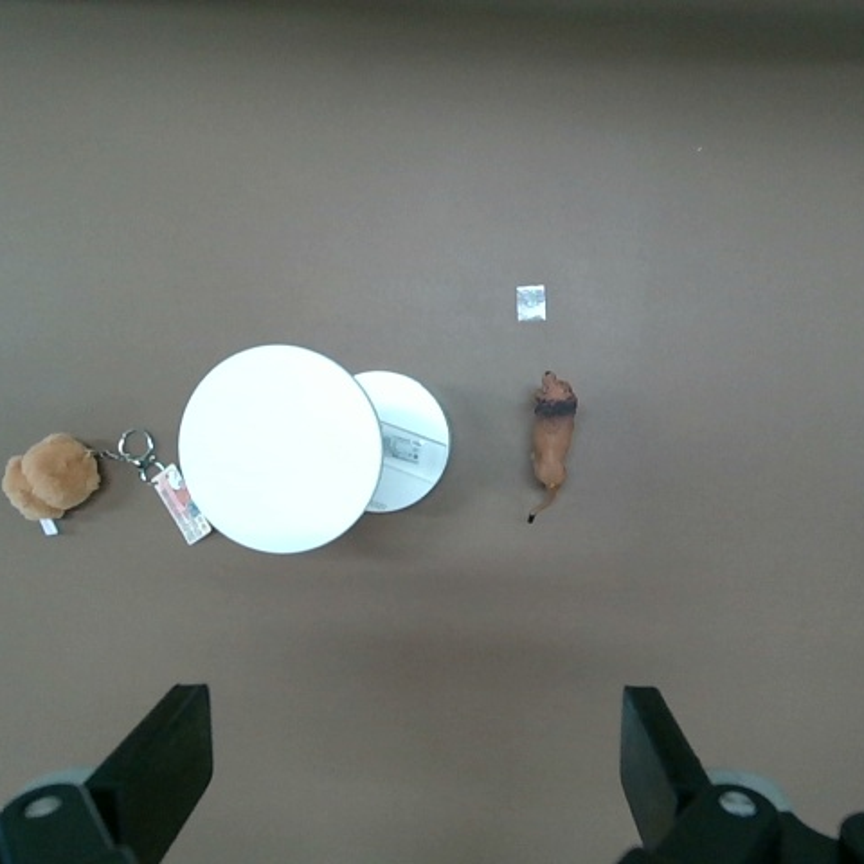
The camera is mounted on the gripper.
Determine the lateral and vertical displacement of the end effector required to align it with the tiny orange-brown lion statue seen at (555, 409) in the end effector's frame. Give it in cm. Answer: right by 8.1 / up by 5.3
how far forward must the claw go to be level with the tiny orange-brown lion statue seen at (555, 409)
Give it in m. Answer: 0.380
